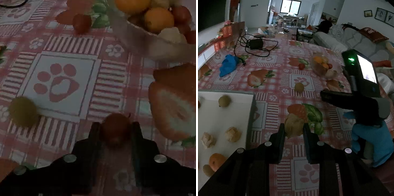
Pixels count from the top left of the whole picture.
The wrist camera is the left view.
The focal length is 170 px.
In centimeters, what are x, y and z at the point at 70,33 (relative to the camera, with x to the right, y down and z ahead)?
(-3.4, -7.6, 18.6)

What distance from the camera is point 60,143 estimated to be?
0.129 metres

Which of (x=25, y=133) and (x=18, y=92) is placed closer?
(x=25, y=133)

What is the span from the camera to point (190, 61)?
150mm

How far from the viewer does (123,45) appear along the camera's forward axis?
0.170 m

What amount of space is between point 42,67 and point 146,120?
115mm

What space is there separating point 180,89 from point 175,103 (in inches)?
0.64

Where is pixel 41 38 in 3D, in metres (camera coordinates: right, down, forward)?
(-0.073, -0.073, 0.189)

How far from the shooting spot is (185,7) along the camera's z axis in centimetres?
13.8

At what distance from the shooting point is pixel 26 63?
0.172m

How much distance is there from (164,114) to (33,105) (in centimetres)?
10.9

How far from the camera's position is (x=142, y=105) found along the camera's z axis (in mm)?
137

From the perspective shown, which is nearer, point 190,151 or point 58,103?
point 190,151

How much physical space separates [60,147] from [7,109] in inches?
2.71

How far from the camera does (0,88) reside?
0.527 feet

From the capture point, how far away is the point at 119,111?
0.448 ft

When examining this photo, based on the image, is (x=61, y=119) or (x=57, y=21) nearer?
(x=61, y=119)

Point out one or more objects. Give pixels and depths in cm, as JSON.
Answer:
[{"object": "yellow-green fruit", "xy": [23, 111], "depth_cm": 12.6}, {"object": "small dark red fruit", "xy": [115, 128], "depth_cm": 11.9}]
